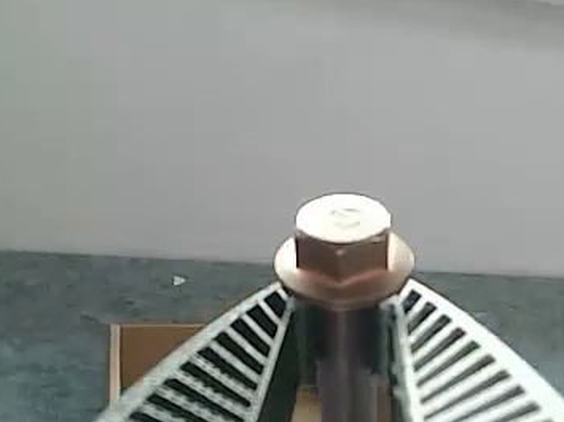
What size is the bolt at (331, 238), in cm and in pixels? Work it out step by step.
Physical size ~ 1.6 cm
Opposite edges: (295, 238), (387, 238)
Size in the image = 387 - 295 = 92 px
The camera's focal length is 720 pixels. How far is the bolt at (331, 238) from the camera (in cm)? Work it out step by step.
Depth = focal length * physical size / size in the image = 720 * 1.6 / 92 = 12.5 cm
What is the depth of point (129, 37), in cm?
47.6
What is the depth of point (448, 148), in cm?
57.6
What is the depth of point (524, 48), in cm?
55.6
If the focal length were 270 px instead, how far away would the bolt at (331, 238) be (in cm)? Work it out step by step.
Depth = focal length * physical size / size in the image = 270 * 1.6 / 92 = 4.7 cm
